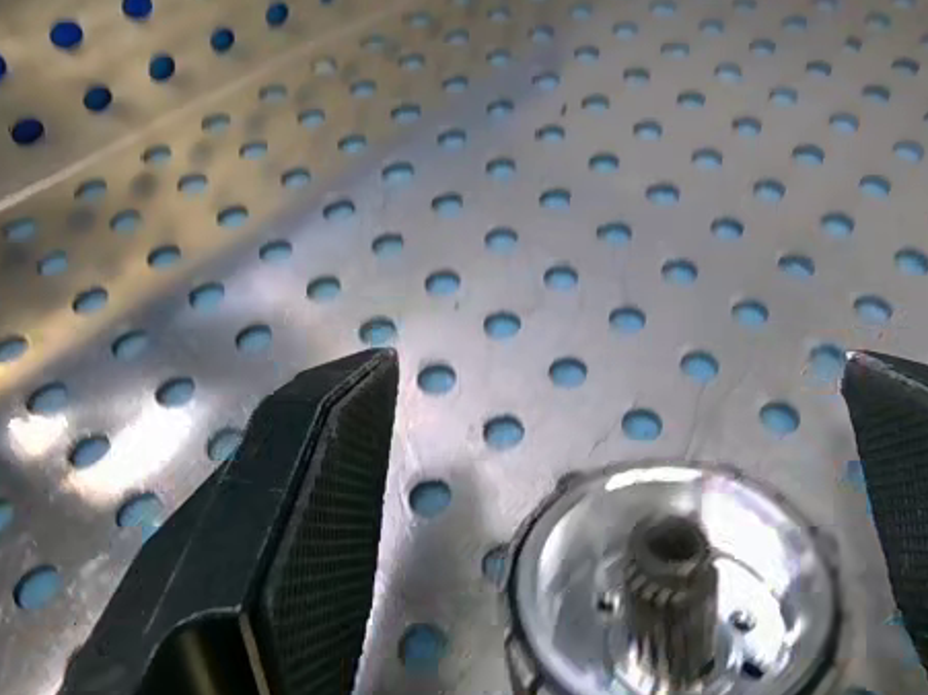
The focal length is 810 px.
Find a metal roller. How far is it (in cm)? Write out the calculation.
Location: (671, 593)
Edge pixels: (509, 626), (840, 626)
Span in pixels = 840 - 509 = 331 px
Actual span ≈ 3.2 cm
Distance from the camera = focal length * actual span / span in pixels = 810 * 3.2 / 331 = 7.8 cm
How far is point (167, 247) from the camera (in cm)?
15.9
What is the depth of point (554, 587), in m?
0.08
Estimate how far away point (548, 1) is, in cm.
21.8
